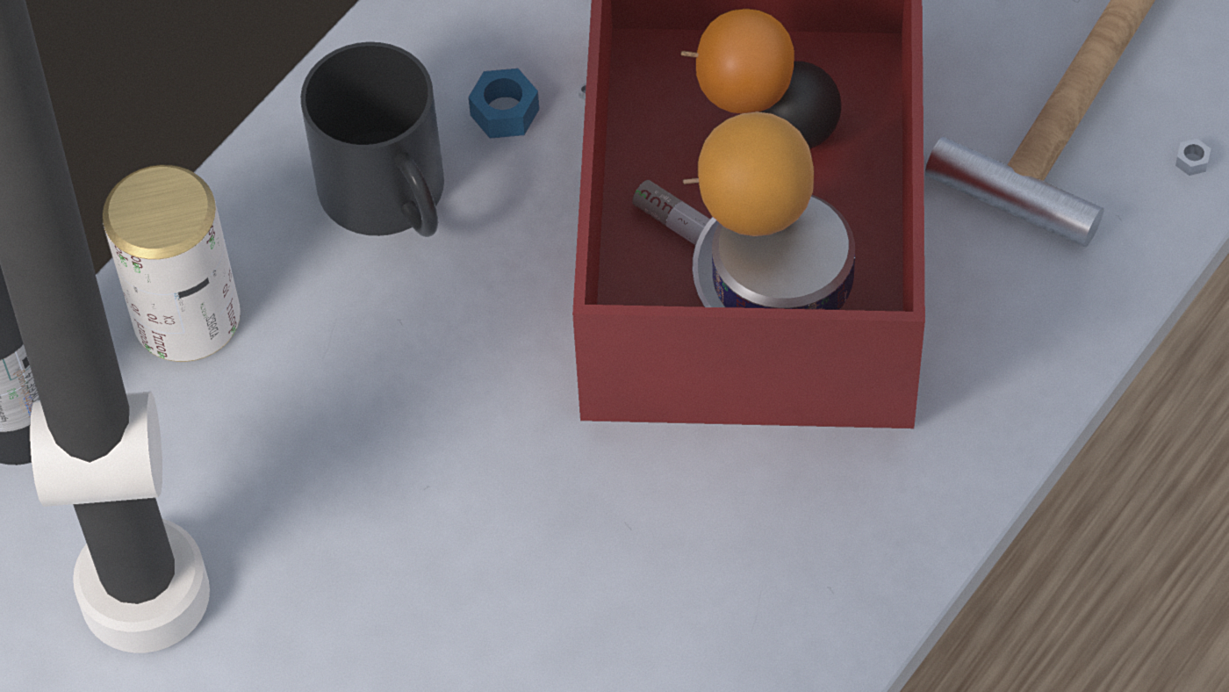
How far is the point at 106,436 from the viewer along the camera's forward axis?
168.8 cm

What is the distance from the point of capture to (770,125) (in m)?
1.865

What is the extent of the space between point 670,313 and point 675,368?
0.057 metres

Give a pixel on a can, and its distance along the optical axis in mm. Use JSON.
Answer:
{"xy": [787, 263], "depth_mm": 1896}

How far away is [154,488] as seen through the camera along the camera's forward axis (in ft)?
5.612

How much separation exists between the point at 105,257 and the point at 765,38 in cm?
87.8

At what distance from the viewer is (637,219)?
200.2 centimetres

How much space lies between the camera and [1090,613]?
2674mm

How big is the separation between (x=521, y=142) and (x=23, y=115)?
58.7 cm

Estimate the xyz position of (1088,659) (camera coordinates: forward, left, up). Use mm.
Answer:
(2651, -392, -259)

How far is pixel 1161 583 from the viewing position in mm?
2687

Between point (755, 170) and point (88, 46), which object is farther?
point (88, 46)

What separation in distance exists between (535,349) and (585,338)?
0.112m

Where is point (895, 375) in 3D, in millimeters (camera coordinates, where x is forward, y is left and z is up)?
(1869, -164, -17)

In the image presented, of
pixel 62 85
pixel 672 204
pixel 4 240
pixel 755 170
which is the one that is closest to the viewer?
pixel 4 240

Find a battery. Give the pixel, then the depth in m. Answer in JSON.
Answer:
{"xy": [670, 211], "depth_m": 1.983}

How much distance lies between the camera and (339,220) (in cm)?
200.4

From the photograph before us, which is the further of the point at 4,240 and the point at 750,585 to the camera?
the point at 750,585

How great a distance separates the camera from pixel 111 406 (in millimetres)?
1675
